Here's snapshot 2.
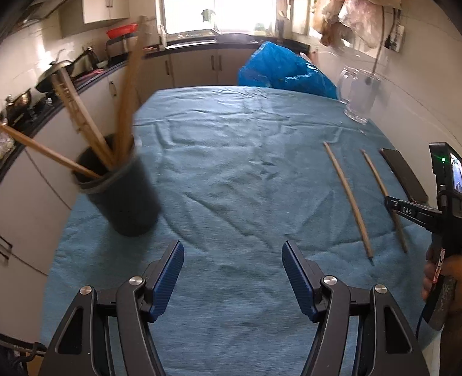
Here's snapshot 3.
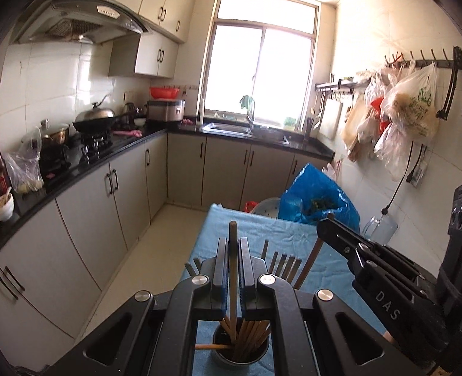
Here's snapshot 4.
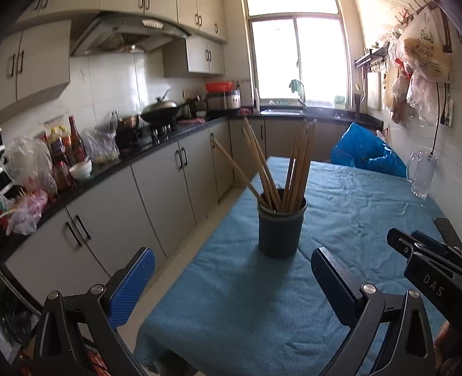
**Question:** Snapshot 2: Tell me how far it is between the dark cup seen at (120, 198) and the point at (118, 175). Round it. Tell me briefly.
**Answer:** ~3 centimetres

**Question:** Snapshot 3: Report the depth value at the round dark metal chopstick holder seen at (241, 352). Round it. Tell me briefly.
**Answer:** Approximately 20 centimetres.

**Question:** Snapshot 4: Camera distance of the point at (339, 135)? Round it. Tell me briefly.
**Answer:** 134 centimetres, roughly.

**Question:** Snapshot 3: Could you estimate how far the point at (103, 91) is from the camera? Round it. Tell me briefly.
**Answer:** The depth is 113 centimetres.

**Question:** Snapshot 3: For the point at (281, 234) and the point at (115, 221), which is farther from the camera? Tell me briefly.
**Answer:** That would be the point at (115, 221).

